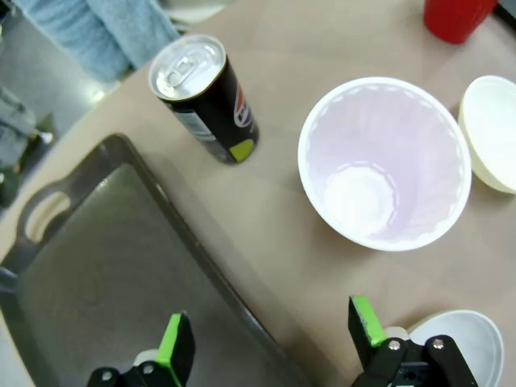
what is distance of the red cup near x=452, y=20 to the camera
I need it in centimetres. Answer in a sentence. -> Looking through the camera, the red cup near x=452, y=20 is about 21.9 cm away.
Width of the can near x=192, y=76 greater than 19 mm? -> Yes
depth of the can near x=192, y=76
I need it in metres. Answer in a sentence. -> The depth of the can near x=192, y=76 is 0.158 m.
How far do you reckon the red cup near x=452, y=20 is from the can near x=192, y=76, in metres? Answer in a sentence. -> The actual distance between the red cup near x=452, y=20 and the can near x=192, y=76 is close to 0.279 m.
